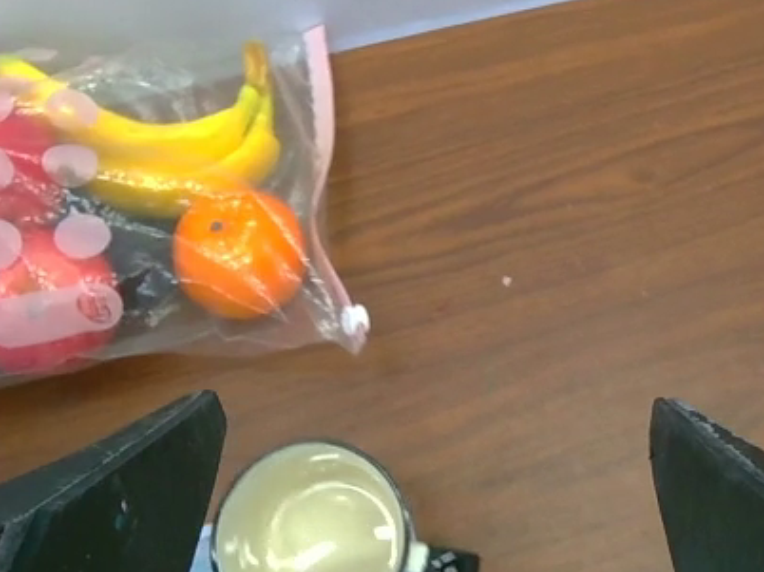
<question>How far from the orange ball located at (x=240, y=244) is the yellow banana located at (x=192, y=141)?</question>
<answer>0.077 meters</answer>
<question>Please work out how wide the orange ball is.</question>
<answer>0.069 meters</answer>
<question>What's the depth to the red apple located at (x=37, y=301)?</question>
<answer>0.365 meters</answer>
